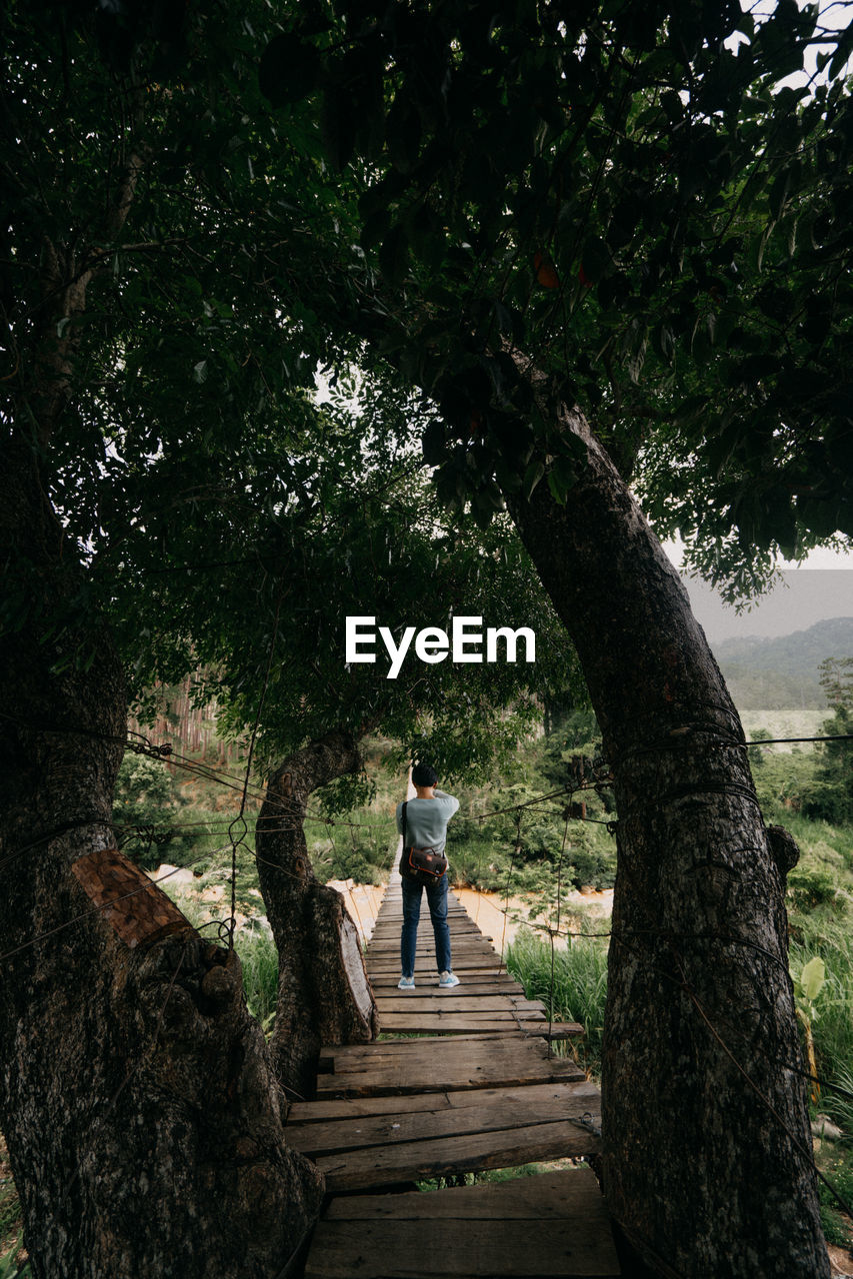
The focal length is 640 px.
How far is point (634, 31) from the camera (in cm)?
146.6
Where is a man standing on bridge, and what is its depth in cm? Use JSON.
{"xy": [430, 838], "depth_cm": 448.9}
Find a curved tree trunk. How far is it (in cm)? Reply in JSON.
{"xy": [309, 922], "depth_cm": 397.0}
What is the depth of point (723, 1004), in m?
1.960
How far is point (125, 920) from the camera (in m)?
2.228
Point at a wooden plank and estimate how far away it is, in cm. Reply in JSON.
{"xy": [438, 1123], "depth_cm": 286.1}
